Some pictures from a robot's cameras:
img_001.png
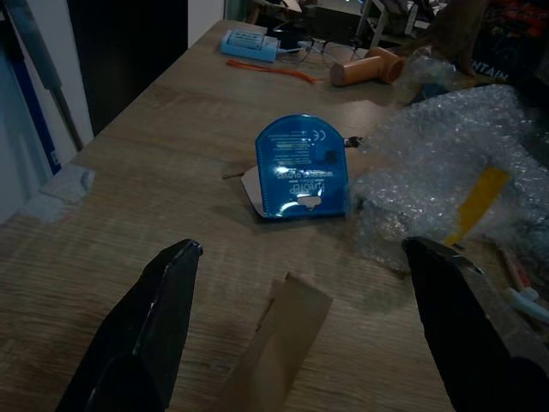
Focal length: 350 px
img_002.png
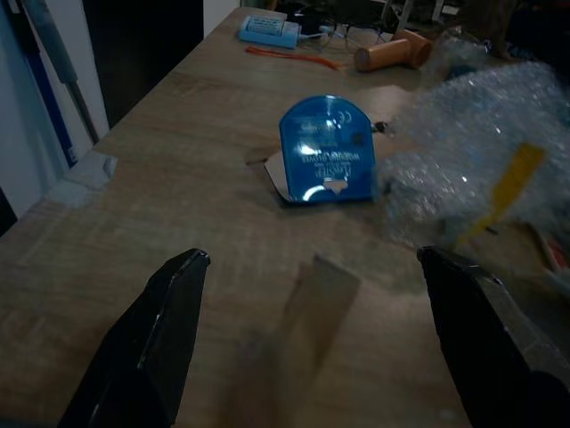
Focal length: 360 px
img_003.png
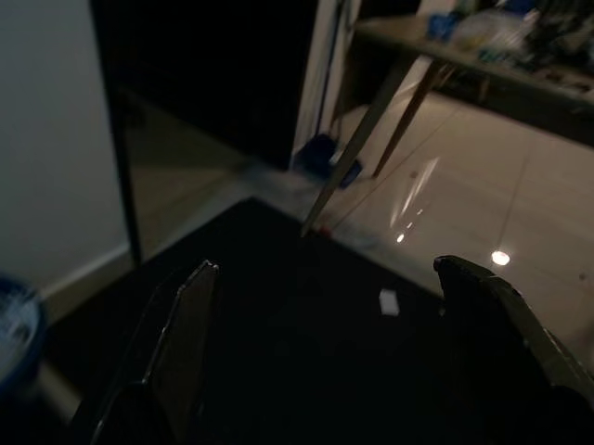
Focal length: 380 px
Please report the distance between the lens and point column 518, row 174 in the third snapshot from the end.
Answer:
That's 24.8 cm.
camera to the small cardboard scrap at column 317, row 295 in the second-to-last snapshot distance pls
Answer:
It's roughly 19.9 cm from the lens.
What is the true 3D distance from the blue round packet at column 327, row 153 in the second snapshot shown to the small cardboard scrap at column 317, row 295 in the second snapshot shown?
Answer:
Just about 10.9 cm.
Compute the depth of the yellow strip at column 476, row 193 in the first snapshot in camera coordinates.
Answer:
Its depth is about 24.7 cm.
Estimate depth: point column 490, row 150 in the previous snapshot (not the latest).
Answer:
The depth is 25.0 cm.
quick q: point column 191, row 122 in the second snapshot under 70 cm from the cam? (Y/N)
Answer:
Y
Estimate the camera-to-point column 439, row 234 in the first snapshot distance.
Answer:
23.3 cm or so.
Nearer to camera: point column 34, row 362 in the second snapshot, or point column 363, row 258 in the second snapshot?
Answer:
Closer: point column 34, row 362 in the second snapshot
